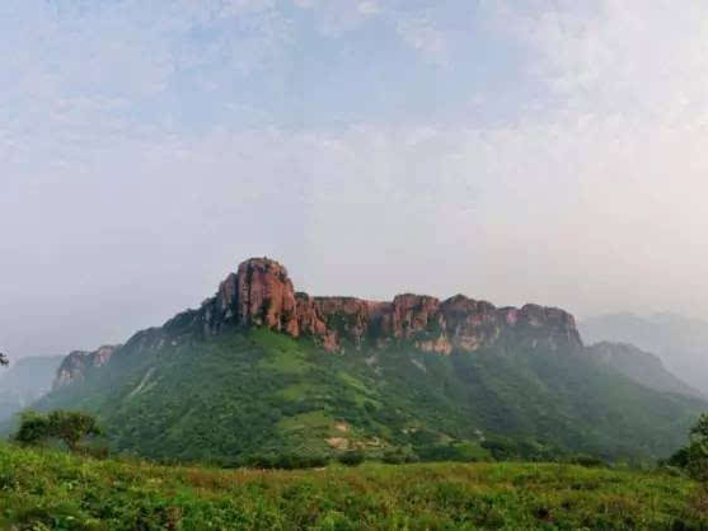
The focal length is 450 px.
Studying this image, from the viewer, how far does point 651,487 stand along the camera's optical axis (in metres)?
20.6

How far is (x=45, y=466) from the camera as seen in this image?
14.4 meters

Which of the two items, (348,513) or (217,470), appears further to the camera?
(217,470)

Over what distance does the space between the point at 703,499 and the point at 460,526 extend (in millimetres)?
9318

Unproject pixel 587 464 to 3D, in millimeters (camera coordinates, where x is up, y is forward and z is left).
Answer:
(-20116, 46258, -23563)

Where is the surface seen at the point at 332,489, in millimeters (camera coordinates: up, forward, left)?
(-8606, 17338, 841)

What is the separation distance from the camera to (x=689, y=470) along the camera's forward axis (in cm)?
2073

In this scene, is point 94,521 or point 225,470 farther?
point 225,470

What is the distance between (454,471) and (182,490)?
45.6ft

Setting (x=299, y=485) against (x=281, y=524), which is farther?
(x=299, y=485)

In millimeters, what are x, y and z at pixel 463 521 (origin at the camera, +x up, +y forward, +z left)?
(-8219, 14596, -3490)

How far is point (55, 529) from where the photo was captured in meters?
10.2

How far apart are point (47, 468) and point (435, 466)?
19.3 m

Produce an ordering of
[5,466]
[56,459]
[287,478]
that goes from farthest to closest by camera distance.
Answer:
1. [287,478]
2. [56,459]
3. [5,466]

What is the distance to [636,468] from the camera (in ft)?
101

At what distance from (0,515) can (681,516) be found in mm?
20294

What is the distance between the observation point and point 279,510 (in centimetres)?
1434

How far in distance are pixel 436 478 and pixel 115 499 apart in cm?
1363

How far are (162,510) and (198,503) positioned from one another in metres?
1.19

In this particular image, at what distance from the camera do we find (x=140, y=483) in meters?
15.1

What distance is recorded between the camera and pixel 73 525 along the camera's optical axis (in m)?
10.6

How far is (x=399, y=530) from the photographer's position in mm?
13119

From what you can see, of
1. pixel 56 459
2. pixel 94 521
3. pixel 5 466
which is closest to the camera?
pixel 94 521
